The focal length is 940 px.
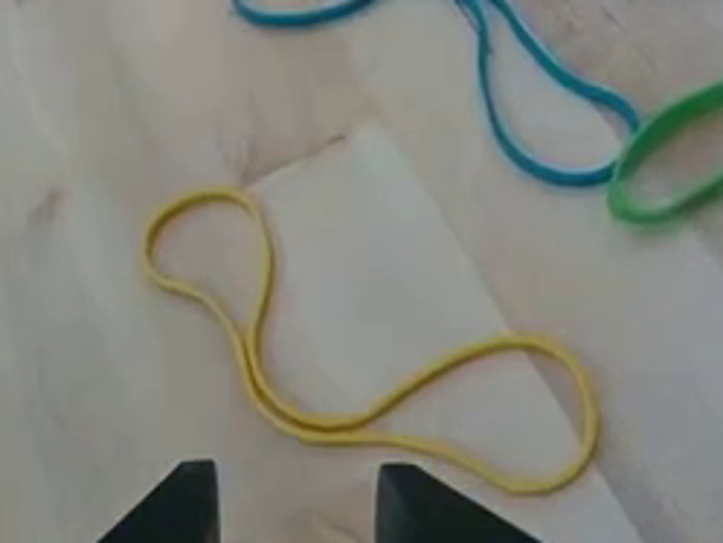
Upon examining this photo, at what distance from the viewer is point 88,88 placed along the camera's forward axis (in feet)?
0.986

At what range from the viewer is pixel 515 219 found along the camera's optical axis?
0.241 meters

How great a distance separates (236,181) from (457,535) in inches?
7.65

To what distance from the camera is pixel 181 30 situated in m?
0.301

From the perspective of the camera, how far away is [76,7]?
1.049 feet

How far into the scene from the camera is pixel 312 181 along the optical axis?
26.2 centimetres

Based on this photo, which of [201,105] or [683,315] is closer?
[683,315]

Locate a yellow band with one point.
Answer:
[329,428]

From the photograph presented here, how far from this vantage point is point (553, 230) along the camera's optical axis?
23.8 cm

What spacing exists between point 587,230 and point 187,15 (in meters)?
0.148

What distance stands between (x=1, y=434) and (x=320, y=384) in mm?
92

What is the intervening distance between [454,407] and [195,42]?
0.486 ft

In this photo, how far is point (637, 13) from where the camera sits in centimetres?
26.2

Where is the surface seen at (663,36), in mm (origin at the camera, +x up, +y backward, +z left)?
(59, -256, -75)

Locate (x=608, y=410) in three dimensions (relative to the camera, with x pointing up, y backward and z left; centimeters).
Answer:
(-3.1, -21.4, -5.3)

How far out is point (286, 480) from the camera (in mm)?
223

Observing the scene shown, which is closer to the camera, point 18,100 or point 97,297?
point 97,297

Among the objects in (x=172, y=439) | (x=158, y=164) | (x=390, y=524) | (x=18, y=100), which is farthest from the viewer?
(x=18, y=100)
